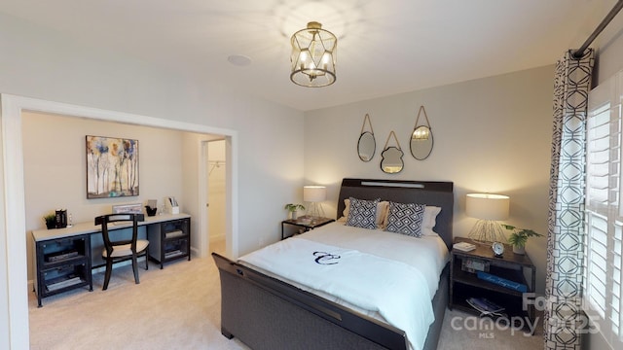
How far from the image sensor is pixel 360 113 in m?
3.89

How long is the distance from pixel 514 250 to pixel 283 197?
3.12 m

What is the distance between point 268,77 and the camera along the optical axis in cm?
290

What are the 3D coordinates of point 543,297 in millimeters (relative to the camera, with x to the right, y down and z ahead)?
(2337, 1230, 2434)

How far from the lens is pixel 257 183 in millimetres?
3746

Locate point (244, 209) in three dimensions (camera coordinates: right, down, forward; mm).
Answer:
(-987, 512, 3580)

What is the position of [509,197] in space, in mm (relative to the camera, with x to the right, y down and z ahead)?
(2258, 261, 2756)

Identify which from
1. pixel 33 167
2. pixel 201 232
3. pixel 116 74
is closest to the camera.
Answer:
pixel 116 74

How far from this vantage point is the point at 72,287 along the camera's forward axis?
283 cm

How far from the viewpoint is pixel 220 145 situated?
505 cm

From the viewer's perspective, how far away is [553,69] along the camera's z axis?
2514 millimetres

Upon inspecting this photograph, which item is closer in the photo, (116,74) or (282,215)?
(116,74)

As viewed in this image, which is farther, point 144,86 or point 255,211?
point 255,211

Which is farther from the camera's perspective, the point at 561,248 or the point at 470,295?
the point at 470,295

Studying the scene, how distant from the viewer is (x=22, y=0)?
5.31 ft

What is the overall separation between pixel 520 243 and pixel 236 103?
3.70m

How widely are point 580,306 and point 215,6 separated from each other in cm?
324

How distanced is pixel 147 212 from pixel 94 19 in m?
2.80

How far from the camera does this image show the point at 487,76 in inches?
112

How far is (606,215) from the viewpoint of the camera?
1.35 m

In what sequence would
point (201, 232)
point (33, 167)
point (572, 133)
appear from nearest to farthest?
point (572, 133), point (33, 167), point (201, 232)

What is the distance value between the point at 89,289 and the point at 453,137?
4.92 metres

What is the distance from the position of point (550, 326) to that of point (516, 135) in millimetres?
1908
